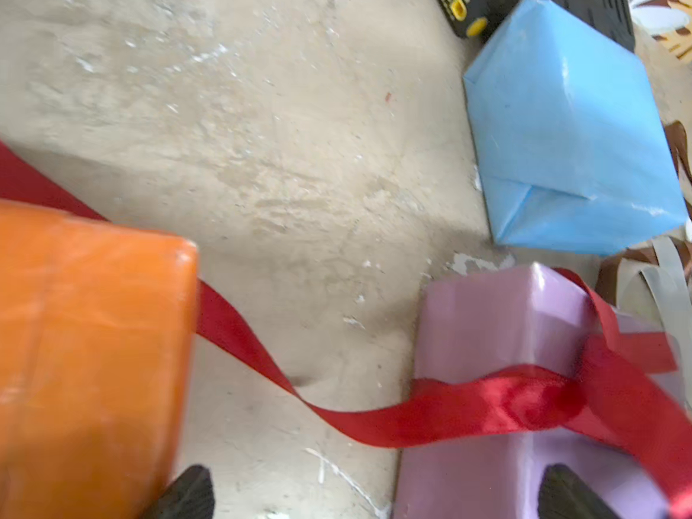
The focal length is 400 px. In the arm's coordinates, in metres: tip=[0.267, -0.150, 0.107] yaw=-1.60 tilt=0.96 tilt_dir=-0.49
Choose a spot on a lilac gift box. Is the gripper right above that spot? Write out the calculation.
Lilac gift box: pixel (517, 316)
Where the gripper would land: (264, 461)
Gap right in the picture ≈ 0.084 m
Gap up in the picture ≈ 0.054 m
Picture right, in the arm's axes = (cos(yaw), sin(yaw)) = (cos(-1.60), sin(-1.60)) = (-0.029, -1.000)
Picture up, in the arm's axes = (-sin(yaw), cos(yaw)) = (1.000, -0.029)
Move = gap right × picture right + gap up × picture up = 0.084 × (-0.029, -1.000) + 0.054 × (1.000, -0.029) = (0.052, -0.086) m
Target = tip + move = (0.267, -0.150) + (0.052, -0.086) = (0.319, -0.236) m
Distance to move = √(0.052² + (-0.086)²) = 0.100 m
Lined up (within 0.02 m)? 0.100 ≥ 0.02, so no
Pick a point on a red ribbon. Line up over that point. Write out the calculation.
Red ribbon: pixel (608, 405)
Where the gripper would land: (264, 461)
Gap right in the picture ≈ 0.091 m
Gap up in the picture ≈ 0.019 m
Picture right, in the arm's axes = (cos(yaw), sin(yaw)) = (cos(-1.60), sin(-1.60)) = (-0.029, -1.000)
Picture up, in the arm's axes = (-sin(yaw), cos(yaw)) = (1.000, -0.029)
Move = gap right × picture right + gap up × picture up = 0.091 × (-0.029, -1.000) + 0.019 × (1.000, -0.029) = (0.016, -0.092) m
Target = tip + move = (0.267, -0.150) + (0.016, -0.092) = (0.283, -0.242) m
Distance to move = √(0.016² + (-0.092)²) = 0.093 m
Lined up before the move (within 0.02 m)? 0.093 ≥ 0.02, so no
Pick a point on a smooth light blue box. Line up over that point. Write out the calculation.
Smooth light blue box: pixel (569, 136)
Where the gripper would land: (264, 461)
Gap right in the picture ≈ 0.141 m
Gap up in the picture ≈ 0.163 m
Picture right, in the arm's axes = (cos(yaw), sin(yaw)) = (cos(-1.60), sin(-1.60)) = (-0.029, -1.000)
Picture up, in the arm's axes = (-sin(yaw), cos(yaw)) = (1.000, -0.029)
Move = gap right × picture right + gap up × picture up = 0.141 × (-0.029, -1.000) + 0.163 × (1.000, -0.029) = (0.159, -0.146) m
Target = tip + move = (0.267, -0.150) + (0.159, -0.146) = (0.426, -0.296) m
Distance to move = √(0.159² + (-0.146)²) = 0.216 m
Lined up before the move (within 0.02 m)? 0.216 ≥ 0.02, so no
